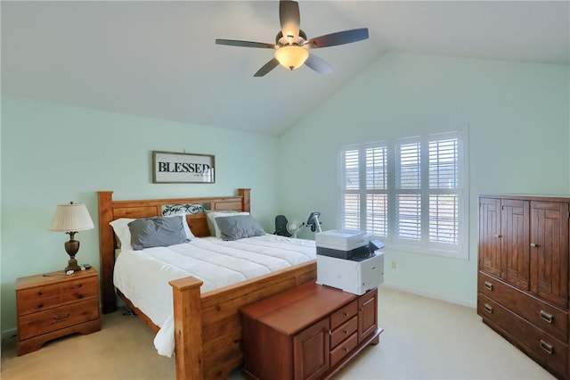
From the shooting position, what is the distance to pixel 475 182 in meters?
3.26

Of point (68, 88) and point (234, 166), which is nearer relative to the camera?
point (68, 88)

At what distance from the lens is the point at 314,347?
6.16ft

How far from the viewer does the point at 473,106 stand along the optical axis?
3250 millimetres

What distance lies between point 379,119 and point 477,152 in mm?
1305

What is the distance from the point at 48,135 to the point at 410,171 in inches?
170

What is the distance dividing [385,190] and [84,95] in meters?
3.89

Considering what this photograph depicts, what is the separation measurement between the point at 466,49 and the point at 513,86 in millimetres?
633

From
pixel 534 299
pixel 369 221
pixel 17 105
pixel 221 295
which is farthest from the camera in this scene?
pixel 369 221

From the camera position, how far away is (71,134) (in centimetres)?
313

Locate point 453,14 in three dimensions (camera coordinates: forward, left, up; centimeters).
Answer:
(233, -141, 146)

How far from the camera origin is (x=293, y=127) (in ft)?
16.9

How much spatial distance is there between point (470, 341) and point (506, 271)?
736 mm

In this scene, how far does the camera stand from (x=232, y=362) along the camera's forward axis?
2.03 metres

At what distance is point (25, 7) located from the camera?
207cm

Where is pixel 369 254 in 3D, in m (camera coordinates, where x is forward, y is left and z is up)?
(2.46, -0.74, -0.57)

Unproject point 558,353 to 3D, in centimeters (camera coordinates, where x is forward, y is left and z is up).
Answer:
(208, -204, -122)

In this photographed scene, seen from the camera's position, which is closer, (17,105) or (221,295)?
(221,295)

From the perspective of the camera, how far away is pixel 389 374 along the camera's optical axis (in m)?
2.15

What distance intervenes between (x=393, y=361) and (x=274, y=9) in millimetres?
3279

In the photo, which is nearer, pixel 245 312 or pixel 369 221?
pixel 245 312

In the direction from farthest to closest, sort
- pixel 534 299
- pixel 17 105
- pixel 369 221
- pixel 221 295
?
1. pixel 369 221
2. pixel 17 105
3. pixel 534 299
4. pixel 221 295

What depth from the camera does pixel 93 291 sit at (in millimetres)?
2793
